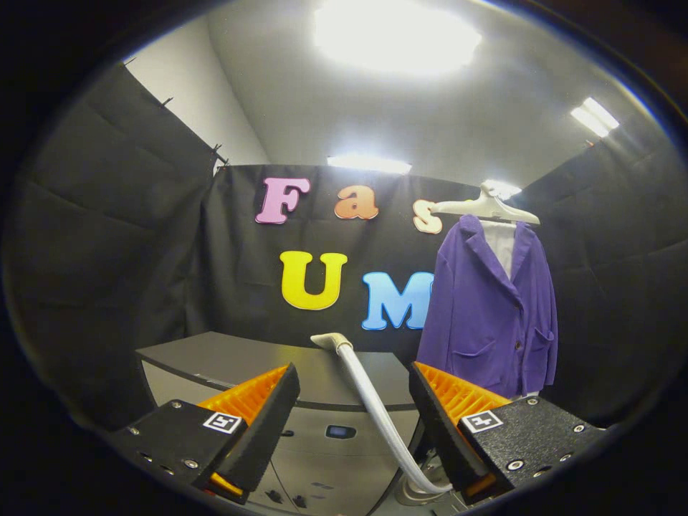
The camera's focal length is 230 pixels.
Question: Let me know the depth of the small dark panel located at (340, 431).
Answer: Roughly 26.2 cm

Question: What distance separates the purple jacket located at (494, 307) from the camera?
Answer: Roughly 47.4 cm

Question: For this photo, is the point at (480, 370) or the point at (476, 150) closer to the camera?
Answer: The point at (480, 370)

